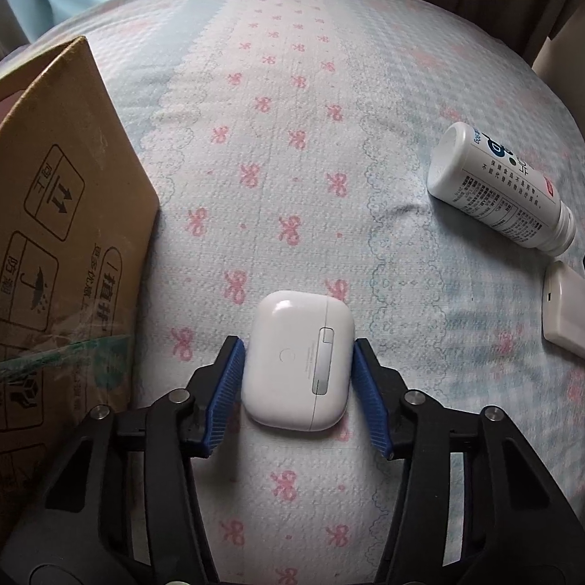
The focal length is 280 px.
Depth to the white pill bottle, please. Answer in cm. Just the number.

11.5

check: width of the white earbud case < 9 centimetres?

Yes.

Camera-to-white earbud case range (cm)? Just the number.

10.6

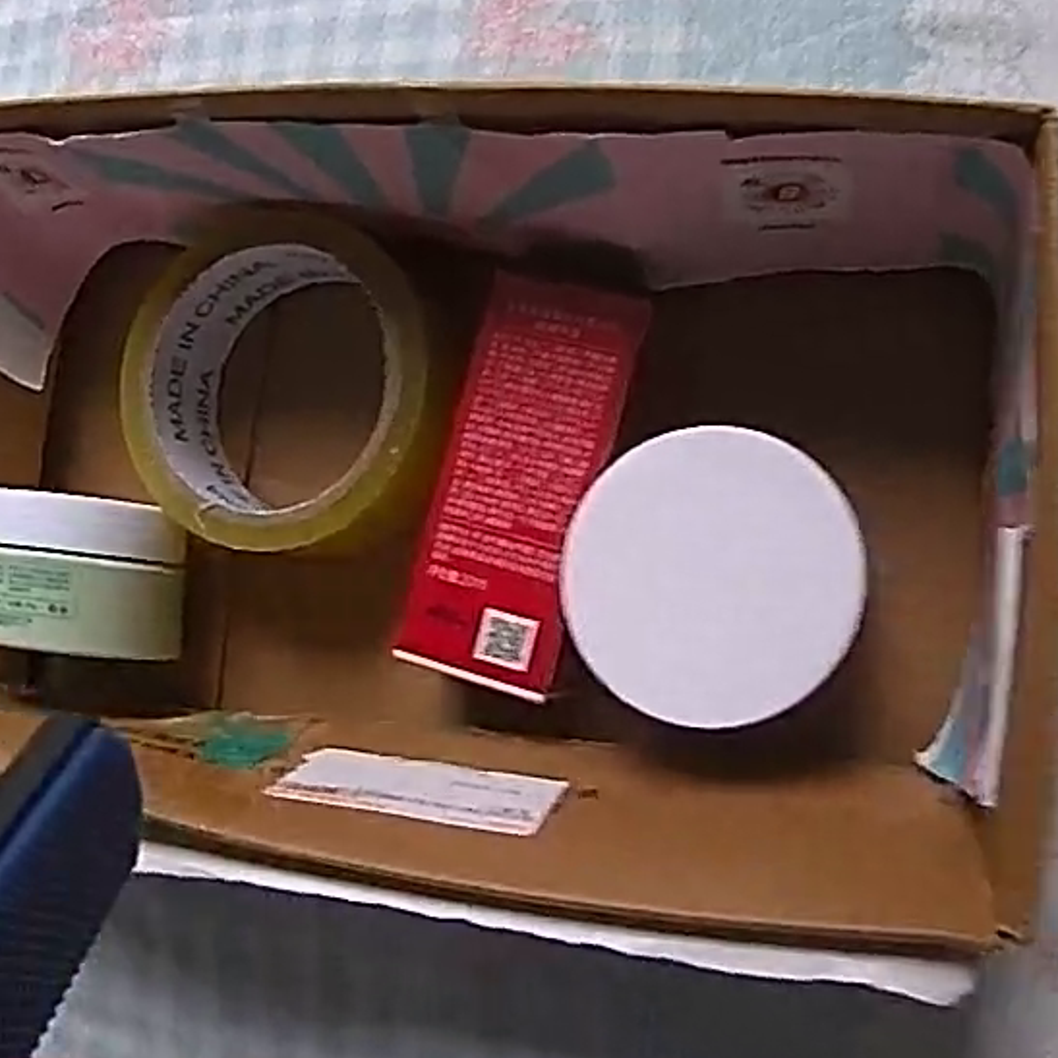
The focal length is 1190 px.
Depth to the tape roll, please. Answer in cm. Just the number.

29.3

Camera-to-white-lidded jar at column 710, row 575 range (cm)? Just the number.

22.9

